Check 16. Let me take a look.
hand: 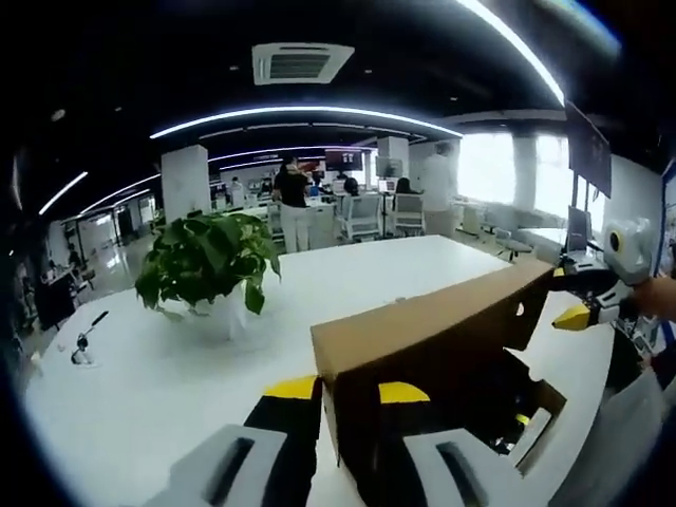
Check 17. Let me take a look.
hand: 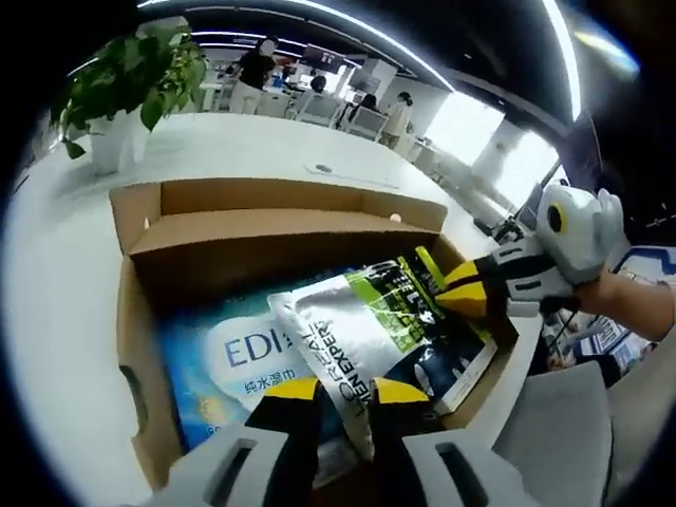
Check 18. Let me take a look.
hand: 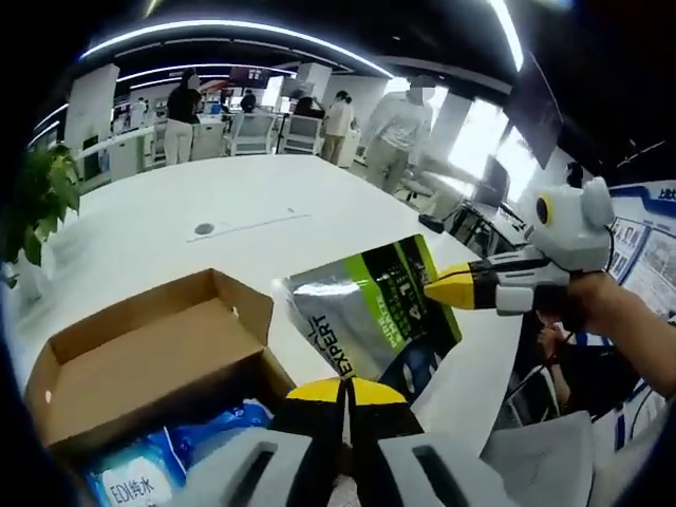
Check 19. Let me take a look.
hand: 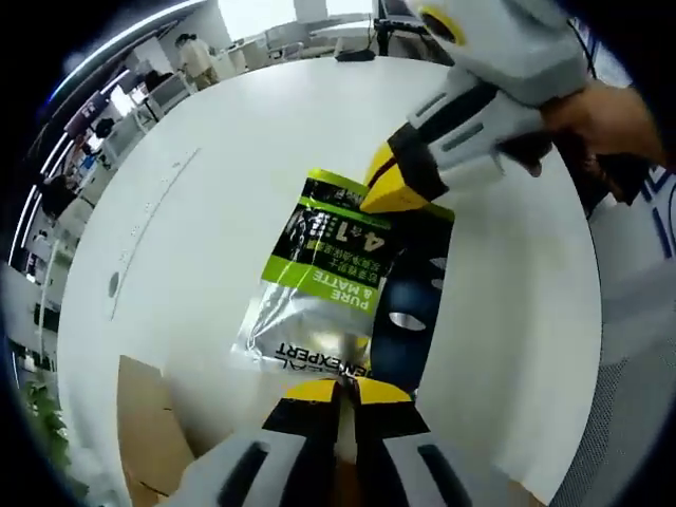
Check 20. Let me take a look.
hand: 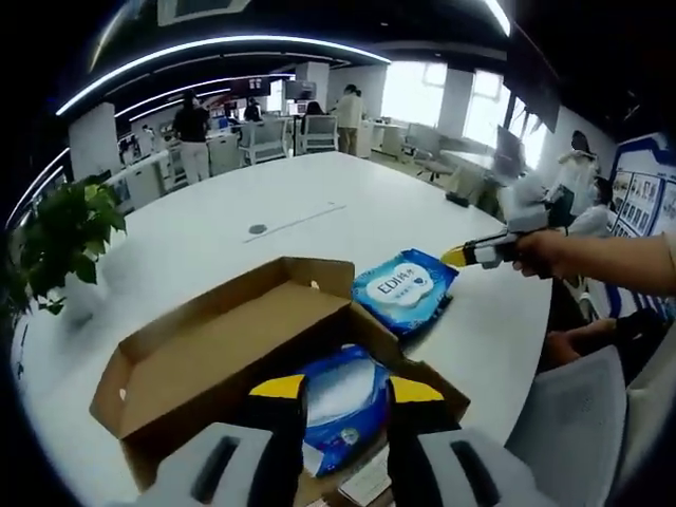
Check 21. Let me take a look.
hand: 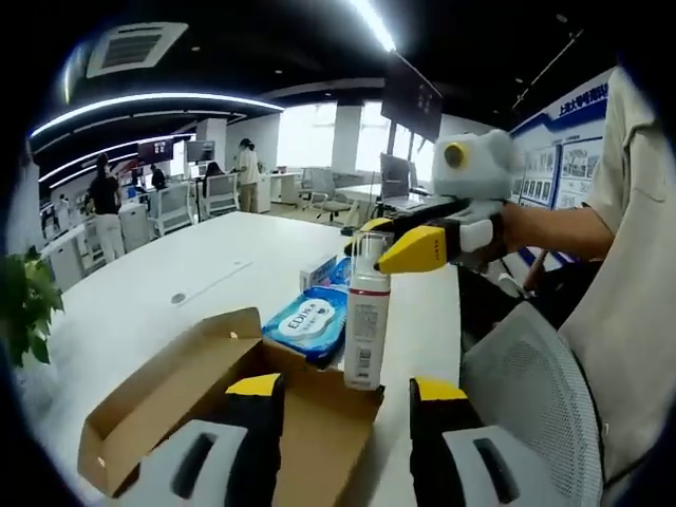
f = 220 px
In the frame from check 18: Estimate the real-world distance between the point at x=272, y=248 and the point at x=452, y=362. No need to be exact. 37 cm
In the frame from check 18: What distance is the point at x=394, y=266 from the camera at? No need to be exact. 18 cm
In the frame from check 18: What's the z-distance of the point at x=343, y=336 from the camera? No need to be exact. 13 cm
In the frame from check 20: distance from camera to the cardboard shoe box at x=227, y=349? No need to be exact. 19 cm
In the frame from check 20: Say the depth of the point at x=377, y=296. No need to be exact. 30 cm
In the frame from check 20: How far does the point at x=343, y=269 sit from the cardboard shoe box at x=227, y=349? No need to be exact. 15 cm
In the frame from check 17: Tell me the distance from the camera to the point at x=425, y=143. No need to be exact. 394 cm
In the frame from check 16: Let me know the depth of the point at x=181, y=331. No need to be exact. 48 cm
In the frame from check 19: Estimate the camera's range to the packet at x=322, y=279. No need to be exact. 14 cm
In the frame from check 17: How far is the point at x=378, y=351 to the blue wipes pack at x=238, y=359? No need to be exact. 9 cm
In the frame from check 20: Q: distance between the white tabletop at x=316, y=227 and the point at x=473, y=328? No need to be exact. 38 cm
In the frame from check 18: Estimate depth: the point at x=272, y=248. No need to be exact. 39 cm
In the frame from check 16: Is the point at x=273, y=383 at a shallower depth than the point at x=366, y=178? yes
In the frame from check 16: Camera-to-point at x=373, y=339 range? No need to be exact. 11 cm
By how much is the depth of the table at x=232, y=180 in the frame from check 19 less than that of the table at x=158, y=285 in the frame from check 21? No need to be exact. 24 cm
